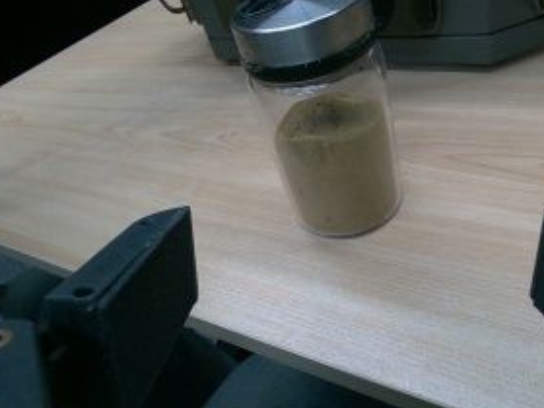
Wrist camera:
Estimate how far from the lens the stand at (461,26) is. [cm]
about 29.6 centimetres
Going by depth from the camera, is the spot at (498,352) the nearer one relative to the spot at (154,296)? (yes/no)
no
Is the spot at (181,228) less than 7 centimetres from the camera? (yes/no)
no
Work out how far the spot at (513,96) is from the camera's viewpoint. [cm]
about 27.5 centimetres
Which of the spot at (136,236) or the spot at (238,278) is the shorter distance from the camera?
the spot at (136,236)
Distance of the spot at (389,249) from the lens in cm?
about 21.3 centimetres
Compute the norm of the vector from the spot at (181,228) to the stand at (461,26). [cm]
about 29.3 centimetres
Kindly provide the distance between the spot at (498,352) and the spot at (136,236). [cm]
about 14.6 centimetres
